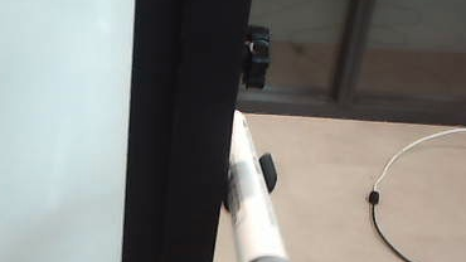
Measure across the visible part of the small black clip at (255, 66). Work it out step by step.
Physical size ≈ 2.2 cm
Edge pixels: (254, 89), (258, 26)
Apparent size = √((258 − 254)² + (89 − 26)²) = 63 px
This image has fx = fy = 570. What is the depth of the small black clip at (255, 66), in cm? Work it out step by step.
Depth = focal length × physical size ÷ apparent size = 570 × 2.2 ÷ 63 = 19.9 cm
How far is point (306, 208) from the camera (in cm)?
155.6
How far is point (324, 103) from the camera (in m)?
1.999
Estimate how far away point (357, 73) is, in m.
1.935
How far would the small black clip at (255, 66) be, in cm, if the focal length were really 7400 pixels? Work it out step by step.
Depth = focal length × physical size ÷ apparent size = 7400 × 2.2 ÷ 63 = 258.4 cm
